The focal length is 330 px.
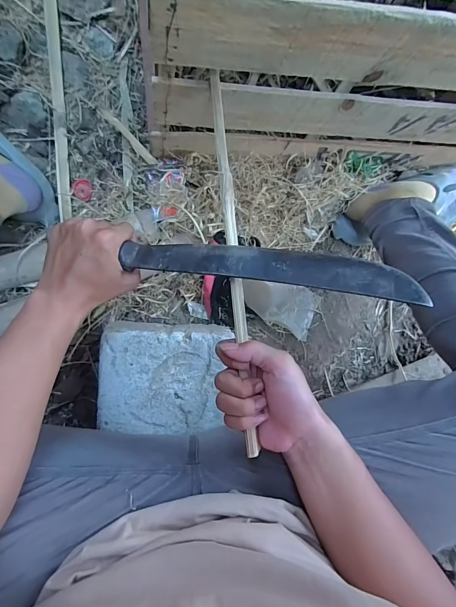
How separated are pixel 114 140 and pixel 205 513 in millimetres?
574

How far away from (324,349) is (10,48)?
0.73 meters

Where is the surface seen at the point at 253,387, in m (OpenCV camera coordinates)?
(0.024, 0.079, 0.311)

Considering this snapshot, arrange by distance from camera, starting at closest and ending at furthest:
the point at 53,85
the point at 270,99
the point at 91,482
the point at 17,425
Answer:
1. the point at 17,425
2. the point at 91,482
3. the point at 270,99
4. the point at 53,85

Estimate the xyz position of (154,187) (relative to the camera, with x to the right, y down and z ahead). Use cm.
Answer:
(-12.0, -19.1, 54.8)

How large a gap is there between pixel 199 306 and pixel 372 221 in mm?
328

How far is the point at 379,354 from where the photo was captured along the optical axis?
2.201 feet

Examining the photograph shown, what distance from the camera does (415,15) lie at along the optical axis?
29.8 centimetres

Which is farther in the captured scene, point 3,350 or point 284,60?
point 284,60

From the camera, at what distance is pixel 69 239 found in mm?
339

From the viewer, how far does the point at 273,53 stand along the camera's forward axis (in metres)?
0.33

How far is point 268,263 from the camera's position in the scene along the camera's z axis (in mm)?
310

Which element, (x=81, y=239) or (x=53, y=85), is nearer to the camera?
(x=81, y=239)

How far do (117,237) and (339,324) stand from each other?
469 millimetres

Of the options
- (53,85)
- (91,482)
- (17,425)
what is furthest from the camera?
(53,85)

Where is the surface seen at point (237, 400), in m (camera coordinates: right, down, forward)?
(0.009, 0.090, 0.309)

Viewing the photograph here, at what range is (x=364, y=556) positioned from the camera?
11.52 inches

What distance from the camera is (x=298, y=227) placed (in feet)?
1.97

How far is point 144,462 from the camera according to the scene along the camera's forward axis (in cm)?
34.5

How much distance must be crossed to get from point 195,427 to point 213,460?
0.15 meters

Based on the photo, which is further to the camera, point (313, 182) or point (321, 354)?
point (321, 354)

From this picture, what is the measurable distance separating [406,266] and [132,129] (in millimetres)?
506

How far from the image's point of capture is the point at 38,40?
542 mm
